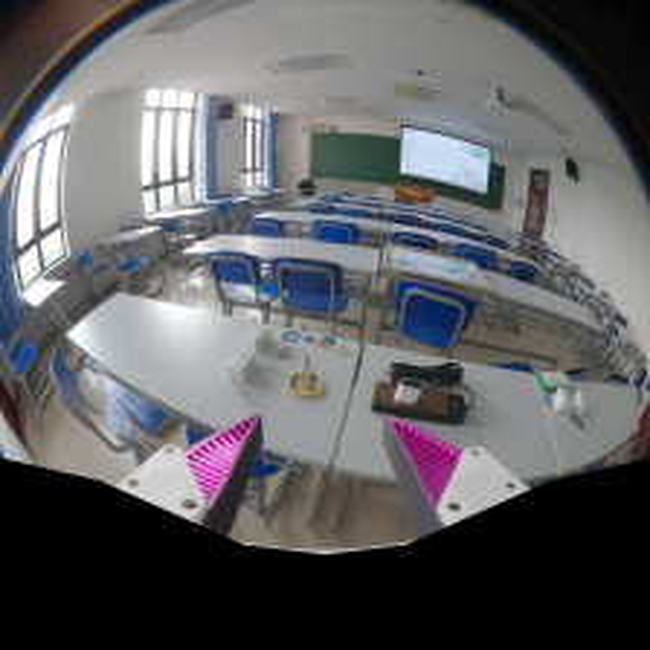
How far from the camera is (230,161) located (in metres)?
4.169

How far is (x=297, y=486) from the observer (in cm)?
105.7

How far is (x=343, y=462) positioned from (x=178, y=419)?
39.8 centimetres

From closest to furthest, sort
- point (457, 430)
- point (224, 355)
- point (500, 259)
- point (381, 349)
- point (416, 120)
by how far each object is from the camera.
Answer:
point (457, 430), point (224, 355), point (381, 349), point (500, 259), point (416, 120)

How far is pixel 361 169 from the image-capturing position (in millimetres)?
5721

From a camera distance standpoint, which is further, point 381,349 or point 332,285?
point 332,285

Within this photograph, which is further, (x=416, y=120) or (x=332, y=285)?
(x=416, y=120)

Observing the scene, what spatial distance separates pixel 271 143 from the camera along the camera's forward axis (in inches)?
209.59

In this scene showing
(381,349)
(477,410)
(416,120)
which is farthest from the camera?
(416,120)

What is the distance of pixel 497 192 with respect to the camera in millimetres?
5000

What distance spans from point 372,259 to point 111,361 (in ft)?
4.294

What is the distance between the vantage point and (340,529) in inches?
34.11

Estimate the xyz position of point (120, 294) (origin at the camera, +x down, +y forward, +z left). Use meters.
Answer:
(-0.146, 0.938, 1.015)

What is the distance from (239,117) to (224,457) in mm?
6013

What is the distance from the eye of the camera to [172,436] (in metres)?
1.172

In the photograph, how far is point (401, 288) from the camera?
1.113 m

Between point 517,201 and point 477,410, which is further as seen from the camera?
point 517,201

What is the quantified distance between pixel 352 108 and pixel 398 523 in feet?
22.428

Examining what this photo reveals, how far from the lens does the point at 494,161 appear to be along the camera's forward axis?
4.510 metres

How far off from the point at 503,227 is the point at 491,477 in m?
7.873

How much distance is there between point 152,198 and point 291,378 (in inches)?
167.60

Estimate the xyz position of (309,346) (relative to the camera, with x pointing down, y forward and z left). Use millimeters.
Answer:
(64, 715, 46)

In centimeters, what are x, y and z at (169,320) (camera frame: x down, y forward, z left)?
(-1.2, 78.3, 55.4)
